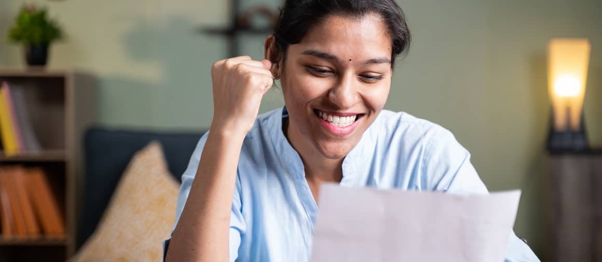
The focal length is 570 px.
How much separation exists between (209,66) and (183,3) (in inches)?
13.3

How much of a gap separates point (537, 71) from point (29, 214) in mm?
2422

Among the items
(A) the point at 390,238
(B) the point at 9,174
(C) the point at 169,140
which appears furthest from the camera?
(B) the point at 9,174

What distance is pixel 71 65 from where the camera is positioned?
2828 millimetres

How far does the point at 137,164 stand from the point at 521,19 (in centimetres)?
186

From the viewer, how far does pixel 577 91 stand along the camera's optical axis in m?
2.54

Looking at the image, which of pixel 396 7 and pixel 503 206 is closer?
pixel 503 206

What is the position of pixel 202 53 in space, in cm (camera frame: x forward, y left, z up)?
(278, 48, 38)

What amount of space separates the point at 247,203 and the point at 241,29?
168 cm

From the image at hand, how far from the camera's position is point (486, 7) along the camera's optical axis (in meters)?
2.68

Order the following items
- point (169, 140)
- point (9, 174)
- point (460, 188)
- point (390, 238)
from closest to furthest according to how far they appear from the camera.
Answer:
point (390, 238) → point (460, 188) → point (169, 140) → point (9, 174)

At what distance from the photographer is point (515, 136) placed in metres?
2.71

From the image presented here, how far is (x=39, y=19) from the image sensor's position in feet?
8.41

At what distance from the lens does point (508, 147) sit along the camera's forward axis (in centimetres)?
272

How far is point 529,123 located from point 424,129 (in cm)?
170

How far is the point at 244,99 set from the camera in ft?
3.33

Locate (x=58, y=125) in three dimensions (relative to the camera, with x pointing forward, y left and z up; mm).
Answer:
(2805, 1193, 26)

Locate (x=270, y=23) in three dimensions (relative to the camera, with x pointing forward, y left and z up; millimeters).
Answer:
(2732, 148, 516)

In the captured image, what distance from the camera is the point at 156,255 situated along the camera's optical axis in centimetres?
169

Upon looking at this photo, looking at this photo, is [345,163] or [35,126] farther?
[35,126]

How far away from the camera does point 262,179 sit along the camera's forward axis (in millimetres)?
1204

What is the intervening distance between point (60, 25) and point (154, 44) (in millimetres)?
474

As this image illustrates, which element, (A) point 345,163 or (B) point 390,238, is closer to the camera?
(B) point 390,238
